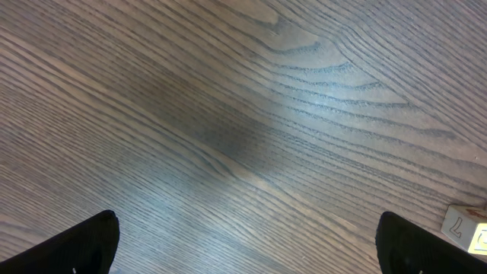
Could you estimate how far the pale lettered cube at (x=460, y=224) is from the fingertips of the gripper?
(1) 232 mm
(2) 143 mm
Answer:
1
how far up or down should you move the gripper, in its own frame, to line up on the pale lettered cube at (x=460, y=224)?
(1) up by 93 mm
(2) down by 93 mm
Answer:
2
